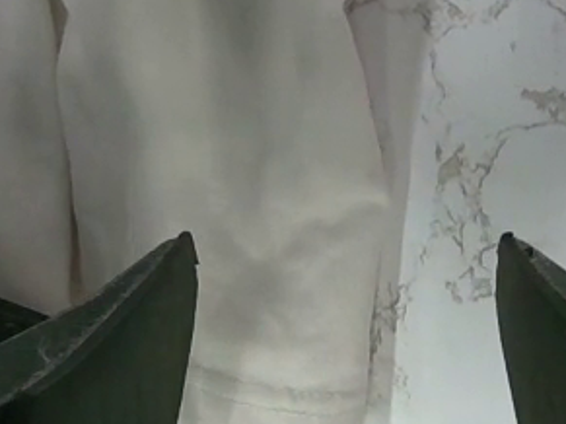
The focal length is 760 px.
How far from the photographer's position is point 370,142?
193 millimetres

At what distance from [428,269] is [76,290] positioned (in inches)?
4.31

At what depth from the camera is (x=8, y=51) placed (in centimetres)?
23.0

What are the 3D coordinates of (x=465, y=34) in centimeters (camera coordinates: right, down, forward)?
(4.3, -4.2, 17.3)

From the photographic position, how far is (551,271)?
12.1cm

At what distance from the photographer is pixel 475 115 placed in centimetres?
17.9

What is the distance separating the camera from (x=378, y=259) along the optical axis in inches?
7.85

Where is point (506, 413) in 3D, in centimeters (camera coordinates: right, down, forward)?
(6.0, 5.4, 20.3)

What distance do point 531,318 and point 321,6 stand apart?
0.100 meters

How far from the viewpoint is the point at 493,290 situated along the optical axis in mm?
193

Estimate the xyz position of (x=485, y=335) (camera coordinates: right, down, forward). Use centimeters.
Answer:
(5.3, 3.2, 19.8)

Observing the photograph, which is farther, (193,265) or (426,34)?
(426,34)

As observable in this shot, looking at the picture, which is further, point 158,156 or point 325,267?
point 158,156

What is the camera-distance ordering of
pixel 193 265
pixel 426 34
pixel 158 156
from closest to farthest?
pixel 193 265
pixel 426 34
pixel 158 156

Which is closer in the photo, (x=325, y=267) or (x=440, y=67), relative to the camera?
(x=440, y=67)

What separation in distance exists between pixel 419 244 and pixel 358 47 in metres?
0.053

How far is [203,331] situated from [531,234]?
0.095m

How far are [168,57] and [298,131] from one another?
0.042 meters

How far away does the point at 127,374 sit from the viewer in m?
0.108

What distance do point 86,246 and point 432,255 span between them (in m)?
0.103

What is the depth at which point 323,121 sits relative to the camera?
7.74 inches

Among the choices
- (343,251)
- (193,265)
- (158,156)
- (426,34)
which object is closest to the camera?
(193,265)

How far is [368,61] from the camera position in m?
0.186
